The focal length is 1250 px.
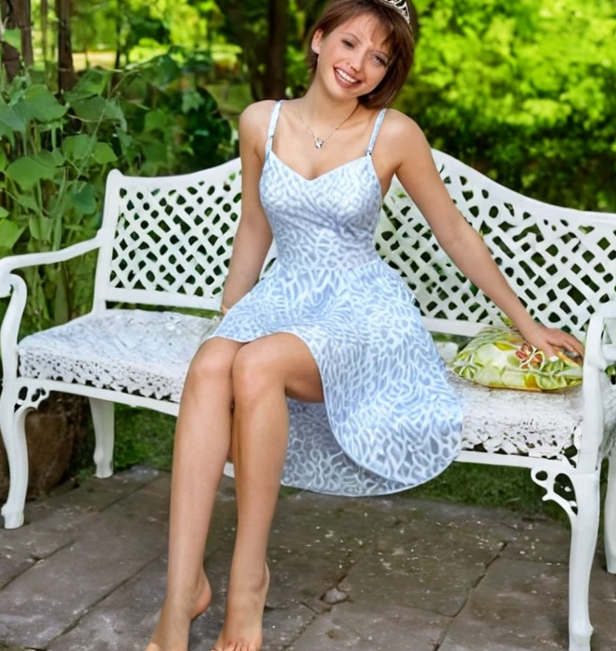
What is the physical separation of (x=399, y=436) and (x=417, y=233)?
84 cm

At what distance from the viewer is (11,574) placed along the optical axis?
127 inches

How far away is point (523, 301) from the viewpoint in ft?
11.4

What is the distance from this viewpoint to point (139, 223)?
387 cm

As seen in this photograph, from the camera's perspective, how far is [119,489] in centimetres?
383

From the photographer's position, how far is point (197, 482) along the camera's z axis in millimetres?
2742

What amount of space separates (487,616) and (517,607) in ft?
0.30

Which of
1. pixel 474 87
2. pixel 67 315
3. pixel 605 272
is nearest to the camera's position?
pixel 605 272

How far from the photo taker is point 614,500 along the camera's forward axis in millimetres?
3257

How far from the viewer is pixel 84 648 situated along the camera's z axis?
282 centimetres

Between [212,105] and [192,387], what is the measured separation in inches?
108

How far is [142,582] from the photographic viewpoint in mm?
3169

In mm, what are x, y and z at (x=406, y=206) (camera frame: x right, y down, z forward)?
(283, -341, 3584)

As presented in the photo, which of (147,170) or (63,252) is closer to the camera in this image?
(63,252)

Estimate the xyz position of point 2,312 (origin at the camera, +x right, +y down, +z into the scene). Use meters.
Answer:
(-0.91, -0.04, 3.73)

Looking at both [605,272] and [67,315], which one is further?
[67,315]

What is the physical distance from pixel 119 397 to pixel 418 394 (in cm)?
86

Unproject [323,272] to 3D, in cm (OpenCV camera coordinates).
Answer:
(4, -13, 317)

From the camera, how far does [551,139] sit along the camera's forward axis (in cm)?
745

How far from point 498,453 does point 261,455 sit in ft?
2.03

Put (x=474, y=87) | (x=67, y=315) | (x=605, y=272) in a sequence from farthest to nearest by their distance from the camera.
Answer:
(x=474, y=87) → (x=67, y=315) → (x=605, y=272)

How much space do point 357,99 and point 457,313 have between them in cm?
70

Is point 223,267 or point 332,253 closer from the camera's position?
point 332,253
